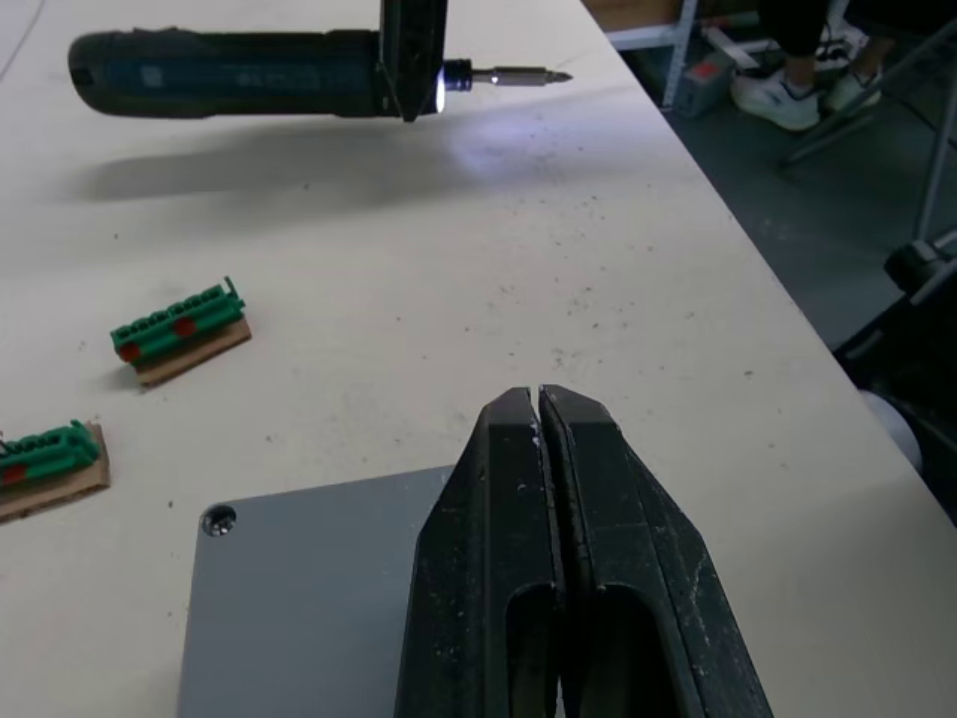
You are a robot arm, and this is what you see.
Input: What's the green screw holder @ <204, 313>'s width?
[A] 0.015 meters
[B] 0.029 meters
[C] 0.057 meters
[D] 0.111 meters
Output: A
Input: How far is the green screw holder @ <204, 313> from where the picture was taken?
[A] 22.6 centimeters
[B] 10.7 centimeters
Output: A
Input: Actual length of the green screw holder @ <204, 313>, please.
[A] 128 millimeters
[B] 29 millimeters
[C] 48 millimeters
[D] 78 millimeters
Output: C
